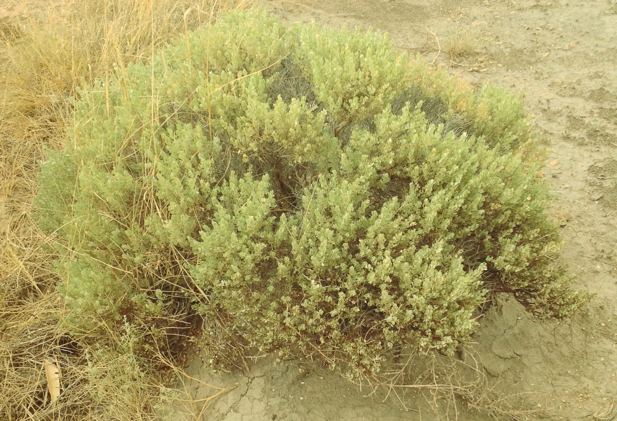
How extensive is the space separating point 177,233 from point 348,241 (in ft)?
3.02

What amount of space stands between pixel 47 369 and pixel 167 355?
0.64 metres

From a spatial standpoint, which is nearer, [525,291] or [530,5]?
[525,291]

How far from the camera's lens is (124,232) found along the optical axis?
8.07 feet

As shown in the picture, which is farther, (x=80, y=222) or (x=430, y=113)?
(x=430, y=113)

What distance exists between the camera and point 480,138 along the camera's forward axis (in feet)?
8.64

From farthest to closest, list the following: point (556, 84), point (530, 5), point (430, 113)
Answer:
point (530, 5)
point (556, 84)
point (430, 113)

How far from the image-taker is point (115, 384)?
2.28 metres

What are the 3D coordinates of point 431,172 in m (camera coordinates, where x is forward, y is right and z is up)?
(2.34, 0.68, 0.21)

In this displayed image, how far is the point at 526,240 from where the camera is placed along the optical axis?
2.38 meters

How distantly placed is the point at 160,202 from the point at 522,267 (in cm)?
206

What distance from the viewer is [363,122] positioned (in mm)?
2842

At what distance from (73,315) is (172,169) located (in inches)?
37.3

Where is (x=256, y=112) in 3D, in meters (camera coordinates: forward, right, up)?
(2.37, -0.29, 0.55)

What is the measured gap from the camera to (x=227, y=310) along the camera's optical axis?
2.39 m

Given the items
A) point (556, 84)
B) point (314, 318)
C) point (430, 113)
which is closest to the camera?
point (314, 318)

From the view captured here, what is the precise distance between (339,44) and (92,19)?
2.98 m

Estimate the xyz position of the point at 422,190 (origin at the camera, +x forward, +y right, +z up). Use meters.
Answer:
(2.34, 0.63, 0.11)

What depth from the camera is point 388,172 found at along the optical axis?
2.43 m

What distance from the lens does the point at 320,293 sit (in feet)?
6.92

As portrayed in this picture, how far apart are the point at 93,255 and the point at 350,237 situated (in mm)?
1516

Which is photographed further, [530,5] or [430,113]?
[530,5]

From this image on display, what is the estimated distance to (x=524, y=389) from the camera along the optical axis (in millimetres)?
2523
